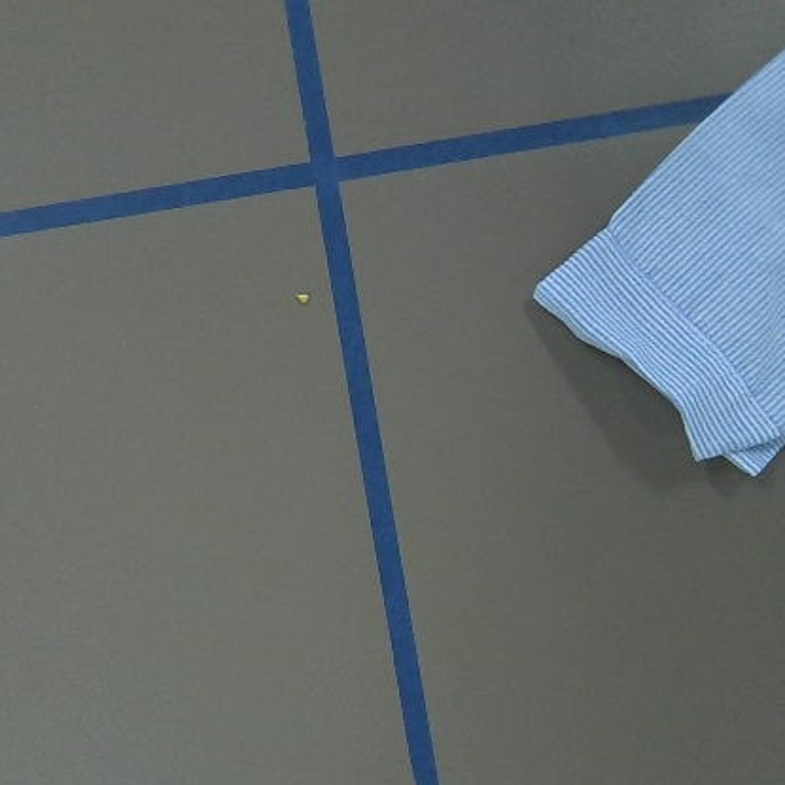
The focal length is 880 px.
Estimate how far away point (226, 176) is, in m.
0.361
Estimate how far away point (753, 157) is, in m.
0.360
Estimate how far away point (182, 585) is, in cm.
36.3
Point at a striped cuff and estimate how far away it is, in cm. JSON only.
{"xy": [598, 294], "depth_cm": 35.4}
